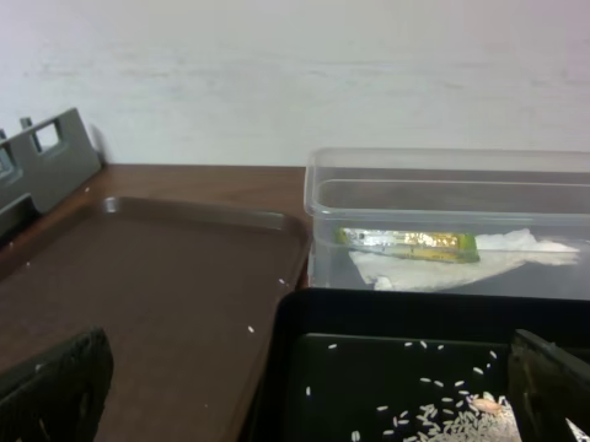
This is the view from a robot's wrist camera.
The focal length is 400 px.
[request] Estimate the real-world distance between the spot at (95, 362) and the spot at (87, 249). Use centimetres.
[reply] 38.9 centimetres
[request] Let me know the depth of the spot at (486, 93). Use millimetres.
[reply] 537 millimetres
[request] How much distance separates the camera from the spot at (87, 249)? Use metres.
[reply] 0.437 metres
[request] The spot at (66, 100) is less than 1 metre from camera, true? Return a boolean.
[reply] true
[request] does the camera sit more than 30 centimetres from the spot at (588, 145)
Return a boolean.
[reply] true
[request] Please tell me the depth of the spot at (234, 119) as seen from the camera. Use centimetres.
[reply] 59.2 centimetres
